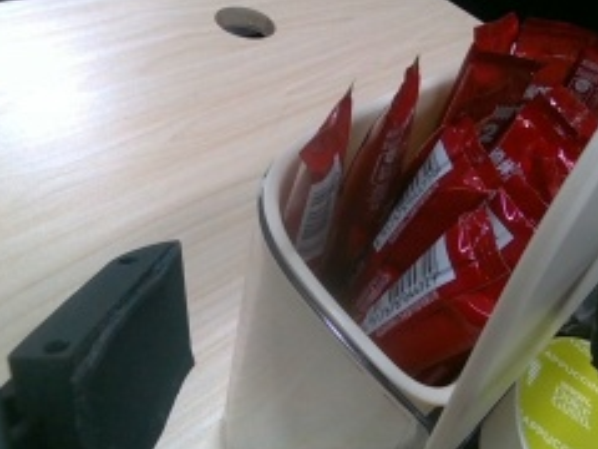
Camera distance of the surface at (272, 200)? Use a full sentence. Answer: The surface at (272, 200) lies at roughly 5.0 inches from the camera.
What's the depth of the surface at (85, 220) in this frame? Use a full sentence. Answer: The distance between the lens and the surface at (85, 220) is 11.1 inches.
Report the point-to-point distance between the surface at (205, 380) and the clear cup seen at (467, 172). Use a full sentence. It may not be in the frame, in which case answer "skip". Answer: skip
